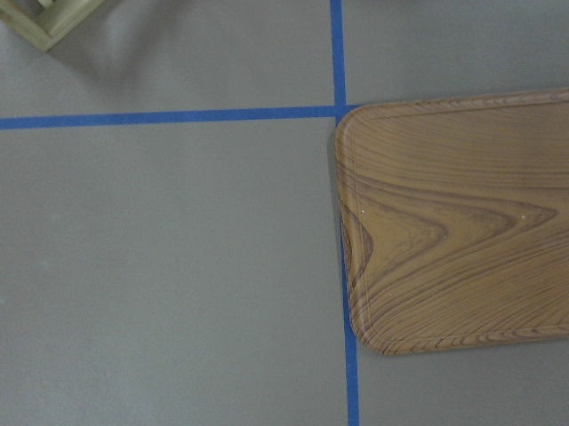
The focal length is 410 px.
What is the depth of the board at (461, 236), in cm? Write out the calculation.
Physical size ≈ 21.0 cm
Edges: (450, 99), (471, 346)
Size in pixels = √((471 - 450)² + (346 - 99)²) = 248 px
Depth = focal length × physical size / size in pixels = 410 × 21.0 / 248 = 34.7 cm
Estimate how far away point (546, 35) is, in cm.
36.2
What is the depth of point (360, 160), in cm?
34.9
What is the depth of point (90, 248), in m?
0.36
